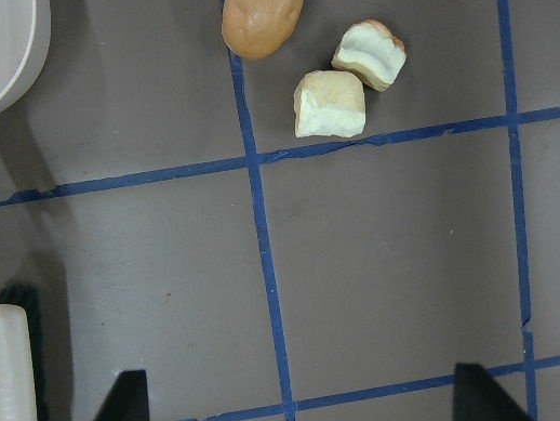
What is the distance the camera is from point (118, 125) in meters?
0.43

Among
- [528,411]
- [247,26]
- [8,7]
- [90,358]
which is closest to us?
[247,26]

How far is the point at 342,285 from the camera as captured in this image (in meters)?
0.47

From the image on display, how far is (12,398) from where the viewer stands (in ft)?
1.33

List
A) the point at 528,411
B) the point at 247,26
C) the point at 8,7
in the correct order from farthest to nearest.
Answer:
the point at 528,411 > the point at 8,7 > the point at 247,26

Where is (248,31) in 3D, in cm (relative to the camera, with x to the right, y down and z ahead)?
(-2.4, -13.4, 37.5)

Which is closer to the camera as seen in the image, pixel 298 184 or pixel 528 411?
pixel 298 184

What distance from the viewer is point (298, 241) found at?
1.506ft

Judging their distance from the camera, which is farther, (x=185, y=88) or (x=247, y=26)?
(x=185, y=88)

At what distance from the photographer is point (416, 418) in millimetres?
498

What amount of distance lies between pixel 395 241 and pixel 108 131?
0.900 feet

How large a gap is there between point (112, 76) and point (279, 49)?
145 mm

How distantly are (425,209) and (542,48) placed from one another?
17.4 cm

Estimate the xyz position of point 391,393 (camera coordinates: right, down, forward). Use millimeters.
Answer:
(107, 175, 491)

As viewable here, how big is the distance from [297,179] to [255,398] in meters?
0.21

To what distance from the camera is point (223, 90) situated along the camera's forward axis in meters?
0.43

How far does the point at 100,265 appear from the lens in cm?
44.8

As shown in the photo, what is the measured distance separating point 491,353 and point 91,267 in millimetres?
384

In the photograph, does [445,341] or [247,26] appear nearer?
[247,26]

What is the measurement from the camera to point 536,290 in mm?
486

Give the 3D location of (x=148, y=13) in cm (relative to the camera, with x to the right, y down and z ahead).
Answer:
(-11.1, -16.6, 41.6)

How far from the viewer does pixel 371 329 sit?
47.9 cm

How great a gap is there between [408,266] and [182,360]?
22.7 centimetres
